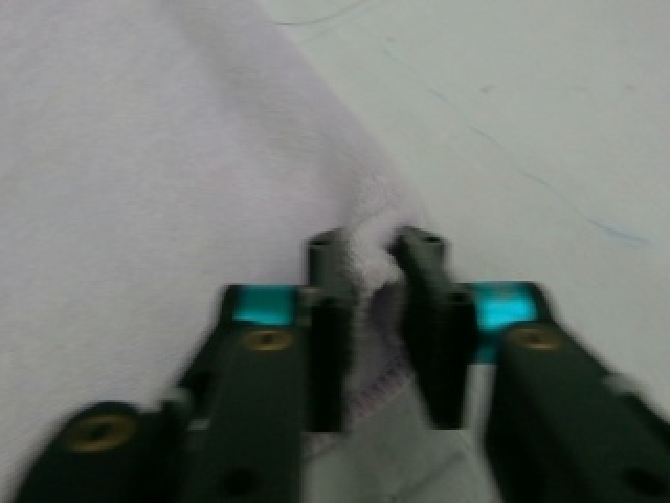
Query: From the viewpoint of this shot, is point (488,139) under 8.8 centimetres away?
[a] No
[b] Yes
Result: [a]
Query: Which object lies further away from the lens, point (210,281) or point (551,99)?
[a] point (551,99)
[b] point (210,281)
Result: [a]
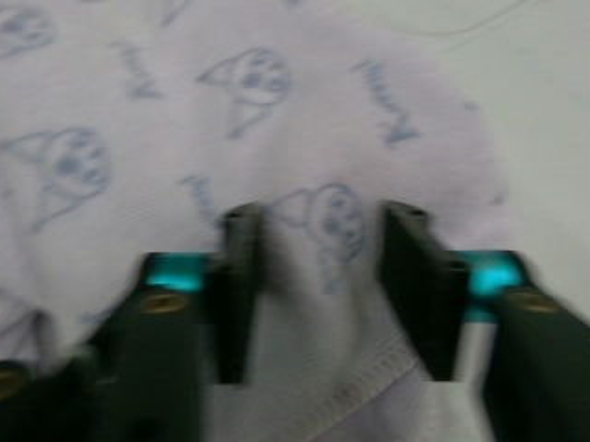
Query: From the viewpoint of this shot, is point (485,286) under 16 centimetres away?
[a] Yes
[b] No
Result: [a]
